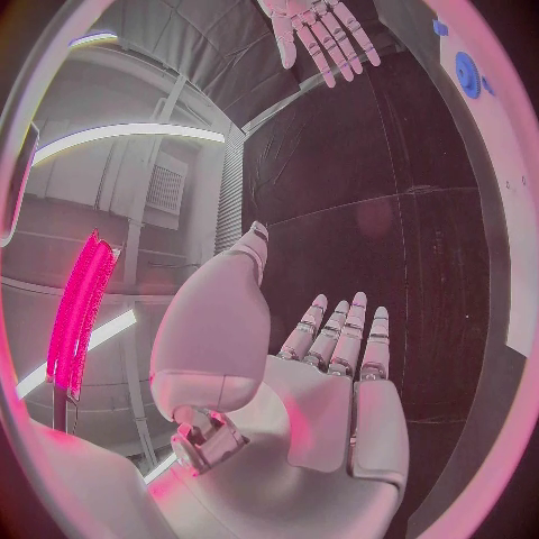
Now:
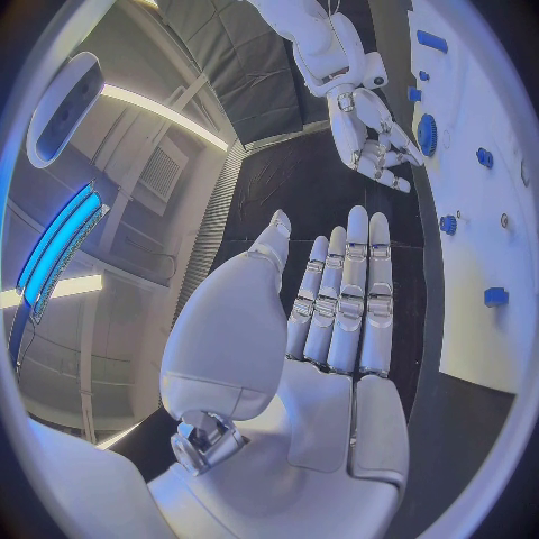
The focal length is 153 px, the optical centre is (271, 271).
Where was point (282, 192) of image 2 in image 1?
[294, 162]
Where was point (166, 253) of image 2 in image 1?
[190, 263]
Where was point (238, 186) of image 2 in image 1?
[246, 173]
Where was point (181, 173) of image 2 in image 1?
[185, 181]
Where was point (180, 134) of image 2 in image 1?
[173, 143]
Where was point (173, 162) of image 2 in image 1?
[174, 173]
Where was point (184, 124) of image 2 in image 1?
[175, 132]
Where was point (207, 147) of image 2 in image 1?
[203, 145]
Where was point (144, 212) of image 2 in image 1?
[159, 233]
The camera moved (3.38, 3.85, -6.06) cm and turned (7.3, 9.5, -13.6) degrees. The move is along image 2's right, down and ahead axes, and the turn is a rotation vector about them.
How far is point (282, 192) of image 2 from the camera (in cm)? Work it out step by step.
Same point in image 1: (294, 162)
Lens distortion: too large to triangulate
Depth by eye ≈ 104.5 cm
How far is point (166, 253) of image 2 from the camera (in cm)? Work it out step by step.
Same point in image 1: (190, 263)
Lens distortion: too large to triangulate
Depth by eye ≈ 173.0 cm
